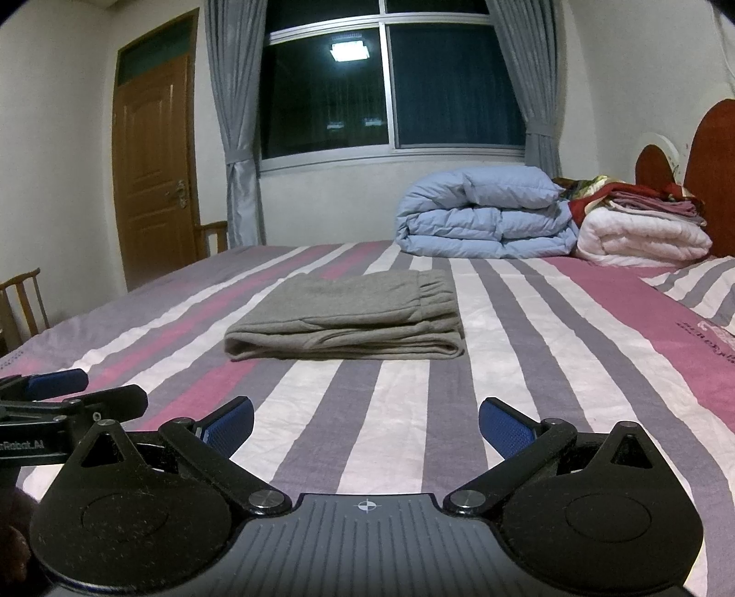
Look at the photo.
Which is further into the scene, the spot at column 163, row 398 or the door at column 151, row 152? door at column 151, row 152
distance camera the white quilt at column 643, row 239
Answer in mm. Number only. 734
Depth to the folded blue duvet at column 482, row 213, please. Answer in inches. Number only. 35.2
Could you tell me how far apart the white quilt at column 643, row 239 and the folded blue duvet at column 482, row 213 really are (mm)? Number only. 503
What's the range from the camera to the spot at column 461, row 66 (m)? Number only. 1.475
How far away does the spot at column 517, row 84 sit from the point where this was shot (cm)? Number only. 135.6
